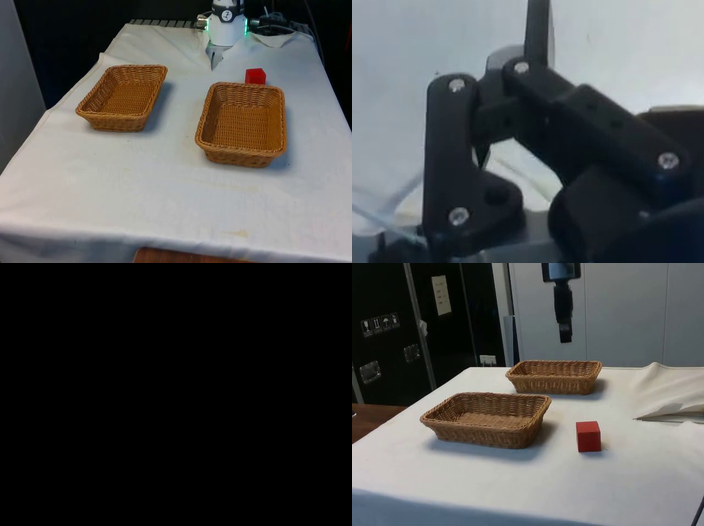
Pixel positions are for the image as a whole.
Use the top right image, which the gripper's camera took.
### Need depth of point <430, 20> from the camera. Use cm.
56.7 cm

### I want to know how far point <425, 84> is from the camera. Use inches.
24.3 in

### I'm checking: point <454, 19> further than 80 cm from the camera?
no

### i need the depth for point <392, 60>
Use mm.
603 mm

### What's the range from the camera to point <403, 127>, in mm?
656 mm

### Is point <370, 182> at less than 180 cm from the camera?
yes

